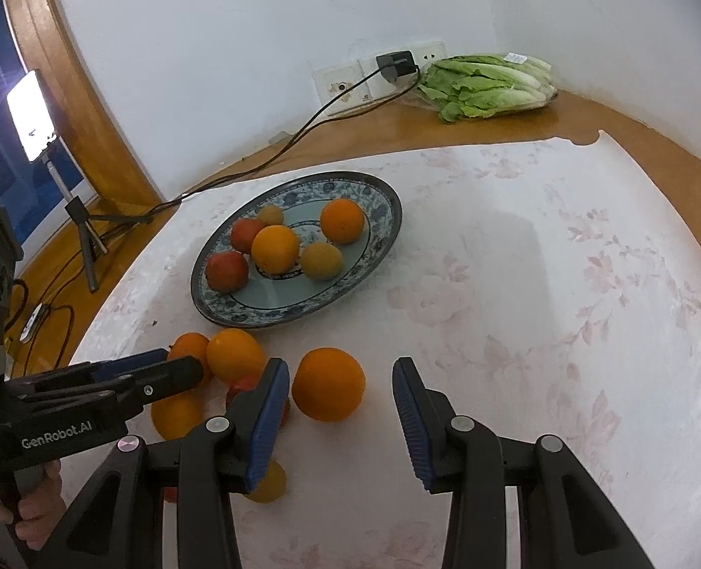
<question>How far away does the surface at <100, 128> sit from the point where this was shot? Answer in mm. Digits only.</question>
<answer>330</answer>
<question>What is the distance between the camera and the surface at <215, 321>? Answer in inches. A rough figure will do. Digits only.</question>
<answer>7</answer>
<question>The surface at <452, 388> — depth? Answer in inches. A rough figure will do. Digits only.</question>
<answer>5</answer>
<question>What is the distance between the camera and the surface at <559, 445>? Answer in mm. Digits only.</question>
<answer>62</answer>
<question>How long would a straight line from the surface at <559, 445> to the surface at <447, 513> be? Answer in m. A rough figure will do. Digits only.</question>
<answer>0.07</answer>
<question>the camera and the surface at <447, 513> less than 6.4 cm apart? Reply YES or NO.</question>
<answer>NO</answer>
